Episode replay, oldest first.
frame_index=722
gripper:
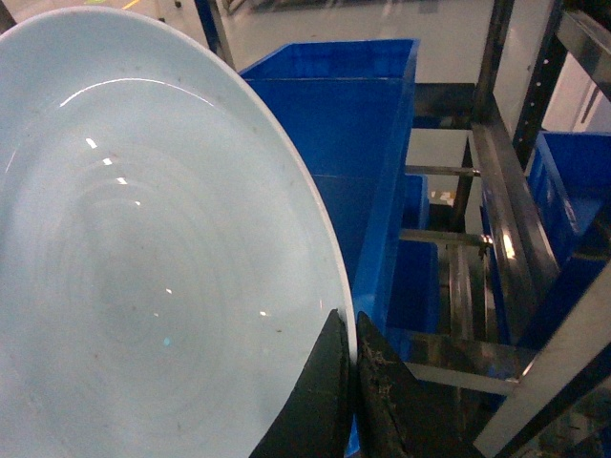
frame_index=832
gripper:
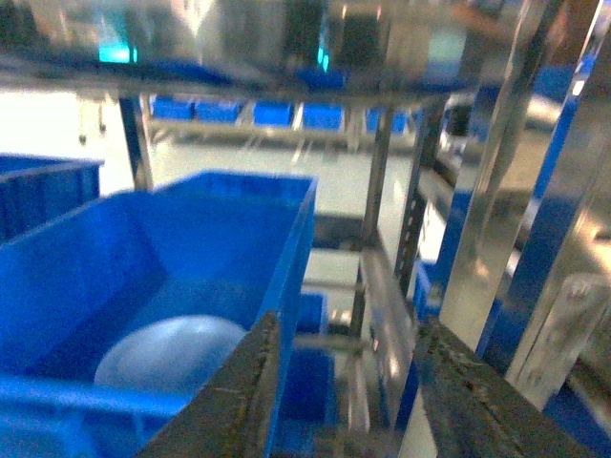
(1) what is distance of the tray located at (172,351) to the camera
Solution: 530 mm
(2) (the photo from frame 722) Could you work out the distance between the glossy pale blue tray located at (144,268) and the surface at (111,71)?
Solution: 63 mm
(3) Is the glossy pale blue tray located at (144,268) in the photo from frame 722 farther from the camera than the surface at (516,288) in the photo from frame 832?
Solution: no
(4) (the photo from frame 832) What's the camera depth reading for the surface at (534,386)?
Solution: 334 mm
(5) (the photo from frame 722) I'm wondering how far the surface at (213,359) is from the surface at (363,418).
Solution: 56 mm
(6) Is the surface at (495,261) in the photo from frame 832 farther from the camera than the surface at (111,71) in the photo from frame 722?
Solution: yes
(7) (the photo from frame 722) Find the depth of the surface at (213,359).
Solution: 121 mm
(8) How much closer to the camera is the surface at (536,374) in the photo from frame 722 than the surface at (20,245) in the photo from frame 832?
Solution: 114 mm
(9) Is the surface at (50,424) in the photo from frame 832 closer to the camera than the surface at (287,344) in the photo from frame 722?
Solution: no
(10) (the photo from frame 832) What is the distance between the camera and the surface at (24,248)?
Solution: 458 mm
